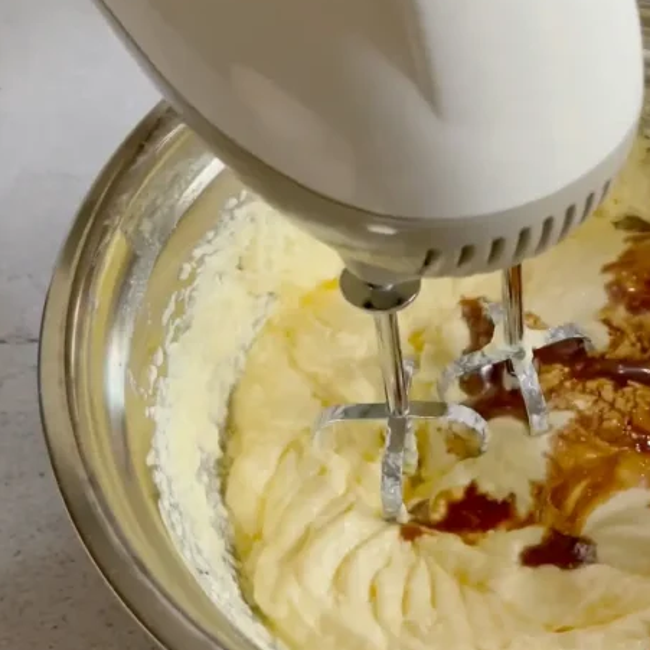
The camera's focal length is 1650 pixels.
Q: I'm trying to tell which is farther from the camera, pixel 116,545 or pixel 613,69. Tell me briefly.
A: My answer is pixel 116,545.
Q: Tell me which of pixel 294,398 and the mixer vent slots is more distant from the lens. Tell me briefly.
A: I think pixel 294,398.
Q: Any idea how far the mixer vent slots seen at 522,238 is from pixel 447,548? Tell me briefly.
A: Approximately 6.2 in.
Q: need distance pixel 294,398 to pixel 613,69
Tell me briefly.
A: That's roughly 8.2 in.
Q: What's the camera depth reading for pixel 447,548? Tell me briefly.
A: Approximately 19.8 in.
